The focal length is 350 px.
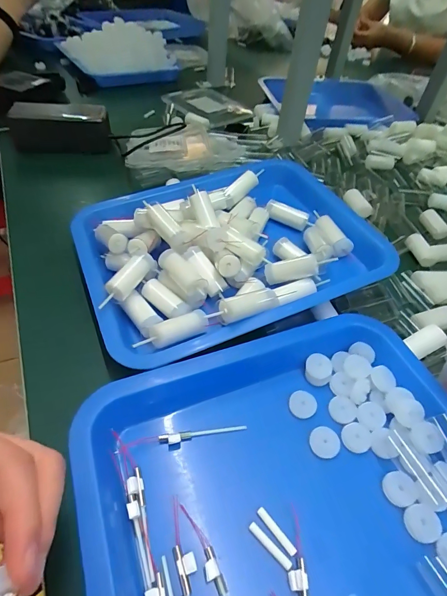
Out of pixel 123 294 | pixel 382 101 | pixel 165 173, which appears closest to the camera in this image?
pixel 123 294

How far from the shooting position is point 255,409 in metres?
0.27

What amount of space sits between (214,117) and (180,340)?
21.39 inches

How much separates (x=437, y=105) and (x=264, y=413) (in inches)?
30.14

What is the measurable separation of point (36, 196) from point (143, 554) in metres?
0.50

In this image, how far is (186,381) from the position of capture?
256 millimetres

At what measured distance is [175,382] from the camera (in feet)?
0.83

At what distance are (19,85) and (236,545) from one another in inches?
26.51

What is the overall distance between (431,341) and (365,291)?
0.08 metres

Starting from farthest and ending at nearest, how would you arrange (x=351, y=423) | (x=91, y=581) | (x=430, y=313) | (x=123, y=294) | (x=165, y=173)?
(x=165, y=173) > (x=430, y=313) > (x=123, y=294) > (x=351, y=423) > (x=91, y=581)

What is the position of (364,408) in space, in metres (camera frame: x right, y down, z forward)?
(0.110, 0.087, 0.272)

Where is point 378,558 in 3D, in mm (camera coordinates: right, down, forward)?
(94, 159, 212)

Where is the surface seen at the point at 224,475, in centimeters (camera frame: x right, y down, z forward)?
(0.1, 11.9, 23.3)

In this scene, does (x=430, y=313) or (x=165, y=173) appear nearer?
(x=430, y=313)

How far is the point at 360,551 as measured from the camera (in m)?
0.21

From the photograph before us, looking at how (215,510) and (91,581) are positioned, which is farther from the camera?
(215,510)

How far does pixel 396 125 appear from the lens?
0.63 m

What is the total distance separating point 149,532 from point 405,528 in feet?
0.53

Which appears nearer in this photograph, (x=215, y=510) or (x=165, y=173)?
(x=215, y=510)

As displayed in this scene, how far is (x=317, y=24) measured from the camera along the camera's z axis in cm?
49.9

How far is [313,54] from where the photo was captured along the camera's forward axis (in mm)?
529

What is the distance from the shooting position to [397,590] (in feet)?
0.66

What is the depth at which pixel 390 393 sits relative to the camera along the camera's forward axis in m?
0.27
